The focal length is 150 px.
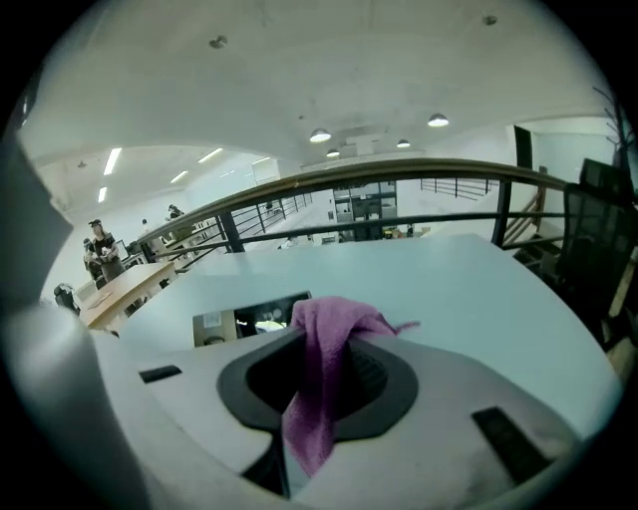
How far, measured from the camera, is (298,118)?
10.080ft

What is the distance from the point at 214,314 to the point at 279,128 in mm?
4569

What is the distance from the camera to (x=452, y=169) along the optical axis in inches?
15.84

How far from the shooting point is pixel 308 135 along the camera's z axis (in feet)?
13.07

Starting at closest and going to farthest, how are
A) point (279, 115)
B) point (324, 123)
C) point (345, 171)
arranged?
point (345, 171), point (279, 115), point (324, 123)

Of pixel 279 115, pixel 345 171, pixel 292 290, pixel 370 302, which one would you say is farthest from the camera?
pixel 279 115

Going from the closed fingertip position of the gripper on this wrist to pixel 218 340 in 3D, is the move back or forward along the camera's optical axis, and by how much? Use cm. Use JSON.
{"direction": "forward", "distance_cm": 3.3}

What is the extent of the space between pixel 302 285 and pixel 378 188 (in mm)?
7081

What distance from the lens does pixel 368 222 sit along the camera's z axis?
589 millimetres

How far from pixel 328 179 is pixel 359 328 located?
0.53m

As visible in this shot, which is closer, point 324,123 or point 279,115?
point 279,115

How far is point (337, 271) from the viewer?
0.39m

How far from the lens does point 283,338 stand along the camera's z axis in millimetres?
80

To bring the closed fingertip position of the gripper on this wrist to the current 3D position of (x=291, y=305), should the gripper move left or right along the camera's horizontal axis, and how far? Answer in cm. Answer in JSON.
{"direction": "left", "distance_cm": 2.5}

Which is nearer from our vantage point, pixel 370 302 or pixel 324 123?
pixel 370 302

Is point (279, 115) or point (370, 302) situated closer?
point (370, 302)

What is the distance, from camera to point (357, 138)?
4.31 m

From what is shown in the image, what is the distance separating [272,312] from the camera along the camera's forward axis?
15.7 centimetres

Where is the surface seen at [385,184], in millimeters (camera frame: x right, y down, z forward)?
(2895, -3011, 6102)

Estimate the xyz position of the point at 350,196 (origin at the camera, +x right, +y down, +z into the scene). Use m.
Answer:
(1.375, -2.542, 6.605)

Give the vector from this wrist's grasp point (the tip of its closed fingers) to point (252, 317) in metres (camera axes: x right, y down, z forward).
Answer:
(-0.069, 0.020, 0.047)

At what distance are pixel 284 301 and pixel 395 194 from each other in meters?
7.37

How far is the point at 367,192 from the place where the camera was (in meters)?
6.43

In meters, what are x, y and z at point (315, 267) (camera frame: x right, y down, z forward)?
(-0.014, 0.044, 0.424)

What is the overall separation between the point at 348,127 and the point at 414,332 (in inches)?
206.74

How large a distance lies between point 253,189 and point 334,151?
218.89 inches

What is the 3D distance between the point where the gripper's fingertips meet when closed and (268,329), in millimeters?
72
